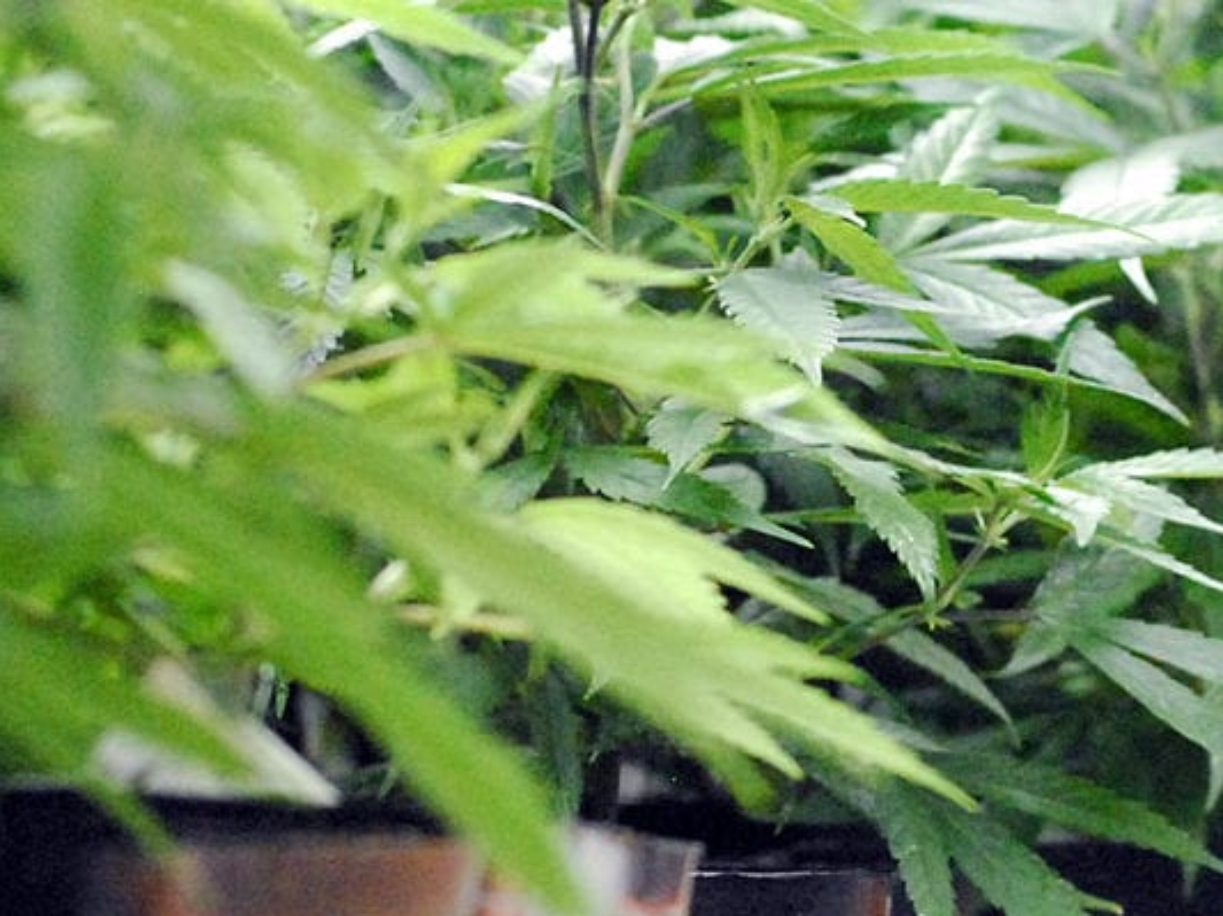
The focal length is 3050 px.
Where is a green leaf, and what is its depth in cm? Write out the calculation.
Pixel: (593, 611)
Edge pixels: (262, 428), (960, 795)
Size in the image = sqrt((960 - 262)^2 + (795 - 428)^2) = 789 px
Physical size ≈ 10.0 cm
Distance from the camera = focal length * physical size / size in the image = 3050 * 10.0 / 789 = 38.7 cm
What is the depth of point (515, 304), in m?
0.436
